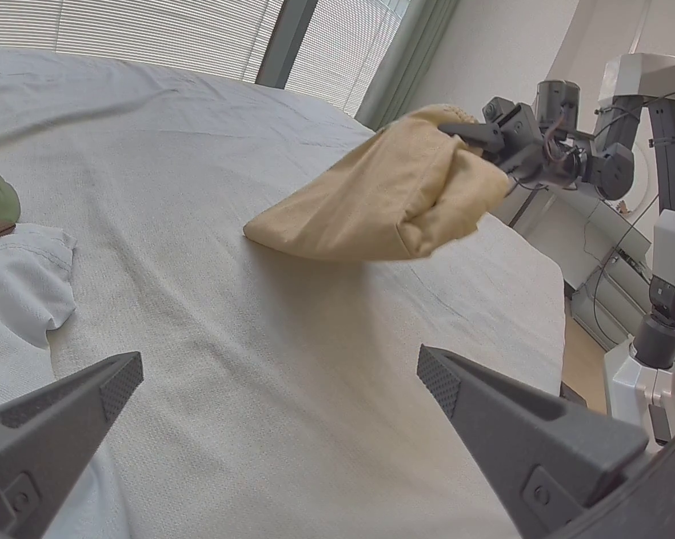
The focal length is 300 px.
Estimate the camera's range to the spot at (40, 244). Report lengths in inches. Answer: 6.5 in, roughly.
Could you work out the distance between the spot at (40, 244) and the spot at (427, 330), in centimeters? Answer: Looks like 44.1 cm.
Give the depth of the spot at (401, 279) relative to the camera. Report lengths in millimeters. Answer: That's 465 mm.
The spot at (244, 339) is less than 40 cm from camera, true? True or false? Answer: true
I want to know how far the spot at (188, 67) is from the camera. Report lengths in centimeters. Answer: The depth is 95.9 cm.
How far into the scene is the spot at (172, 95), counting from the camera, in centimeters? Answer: 58.1 cm.
